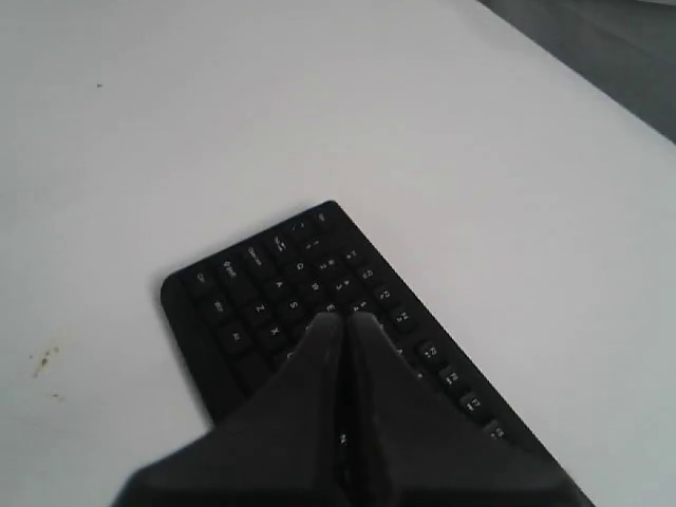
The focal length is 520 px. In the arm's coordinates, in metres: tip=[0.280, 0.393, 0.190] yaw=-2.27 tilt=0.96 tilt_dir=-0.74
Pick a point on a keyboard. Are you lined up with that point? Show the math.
Keyboard: pixel (276, 284)
Going straight down, the gripper lands at: (308, 501)
Offset right in the image ≈ -0.027 m
Offset up in the image ≈ 0.124 m
Image right, in the arm's axes = (cos(yaw), sin(yaw)) = (cos(-2.27), sin(-2.27)) = (-0.644, -0.765)
Image up, in the arm's axes = (-sin(yaw), cos(yaw)) = (0.765, -0.644)
Move = offset right * image right + offset up * image up = -0.027 * (-0.644, -0.765) + 0.124 * (0.765, -0.644) = (0.112, -0.059) m
Target = tip + move = (0.280, 0.393) + (0.112, -0.059) = (0.392, 0.334) m
Length of the move = sqrt(0.112^2 + (-0.059)^2) = 0.127 m
Lined up (within 0.02 m)? 0.127 >= 0.02, so no
